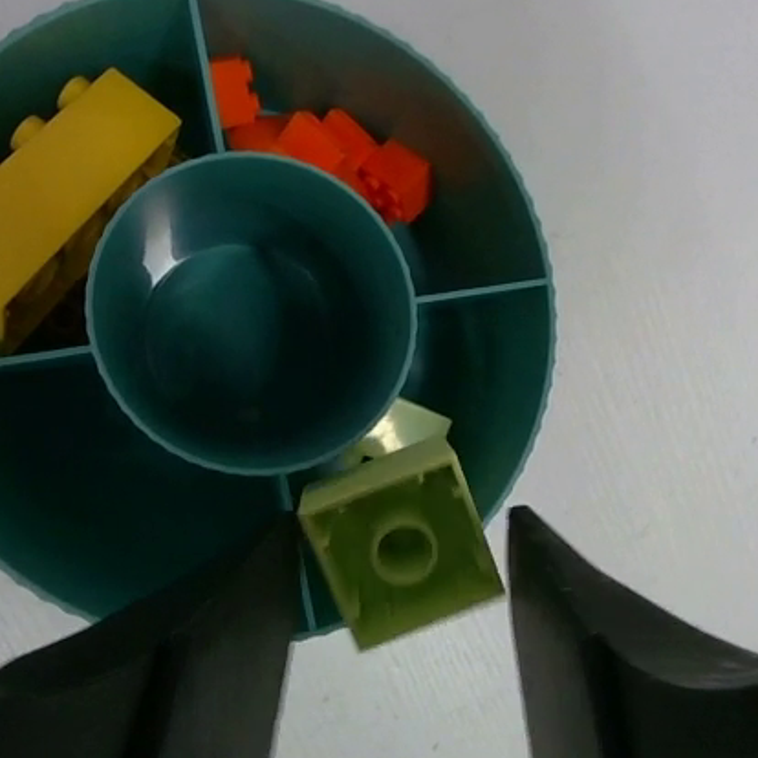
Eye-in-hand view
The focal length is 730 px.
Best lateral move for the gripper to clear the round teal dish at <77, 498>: right.
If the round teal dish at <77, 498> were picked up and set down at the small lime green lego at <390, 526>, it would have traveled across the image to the right.
